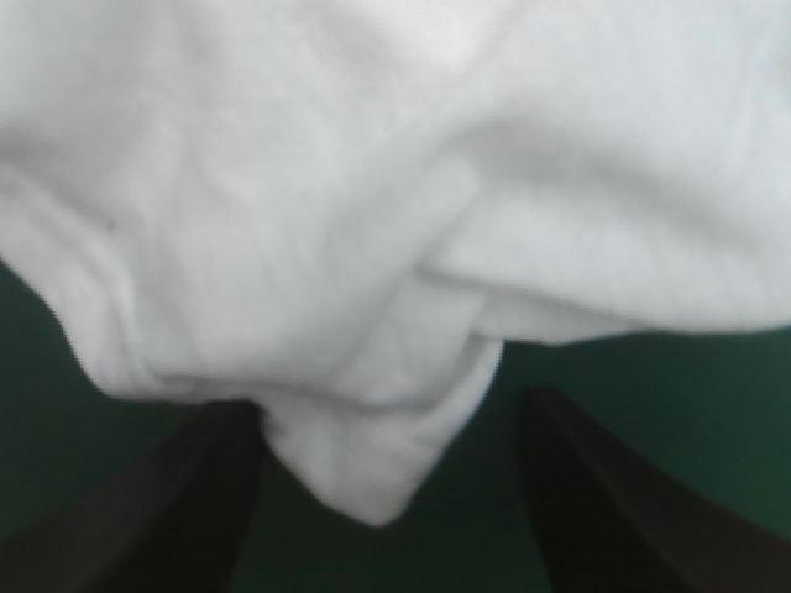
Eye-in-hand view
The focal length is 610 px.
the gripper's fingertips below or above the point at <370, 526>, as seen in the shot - above
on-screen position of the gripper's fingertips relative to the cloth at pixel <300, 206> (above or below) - below
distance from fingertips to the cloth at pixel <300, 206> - 2.0 in
